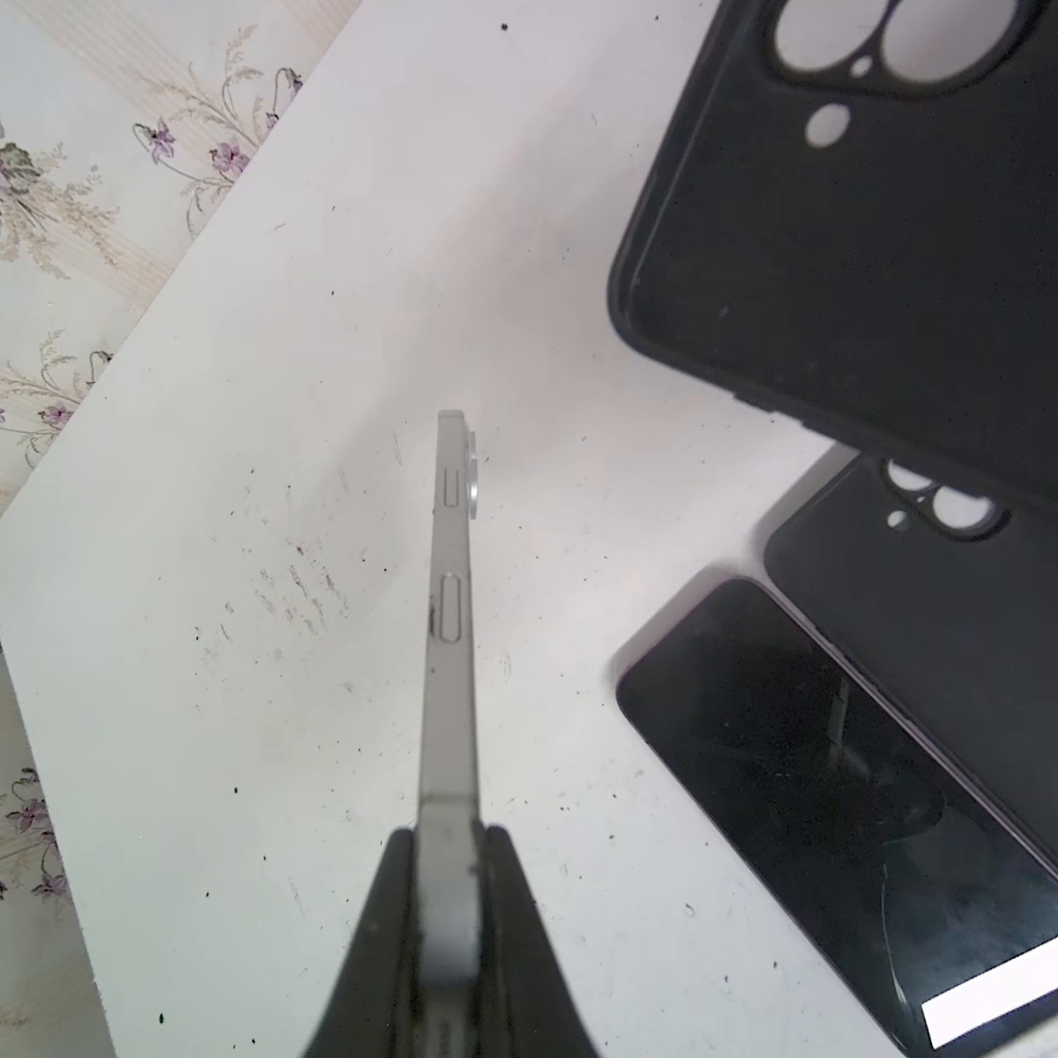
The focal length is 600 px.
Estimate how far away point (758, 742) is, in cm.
21.6
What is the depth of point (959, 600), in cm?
19.6
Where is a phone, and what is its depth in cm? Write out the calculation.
Location: (948, 927)
Endpoints: (787, 910), (935, 761)
Size in pixels = √((935 − 787)² + (910 − 761)²) = 210 px
True size ≈ 6.9 cm
Distance = focal length × true size / size in pixels = 600 × 6.9 / 210 = 19.7 cm
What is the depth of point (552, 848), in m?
0.256
